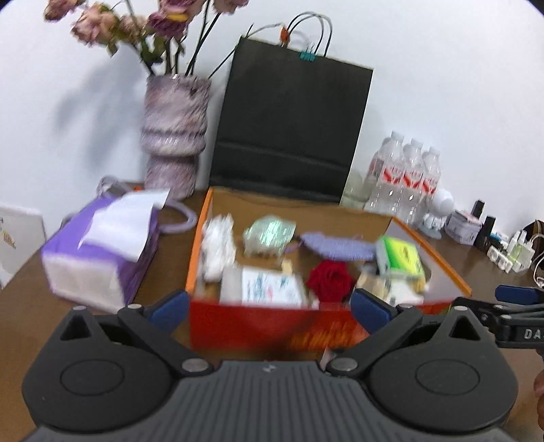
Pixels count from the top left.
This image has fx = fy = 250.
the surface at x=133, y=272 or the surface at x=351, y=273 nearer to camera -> surface at x=133, y=272
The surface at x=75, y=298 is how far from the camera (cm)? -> 20
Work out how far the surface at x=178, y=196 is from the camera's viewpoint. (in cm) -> 48
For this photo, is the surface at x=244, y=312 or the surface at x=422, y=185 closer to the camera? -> surface at x=244, y=312
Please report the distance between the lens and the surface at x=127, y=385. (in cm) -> 4
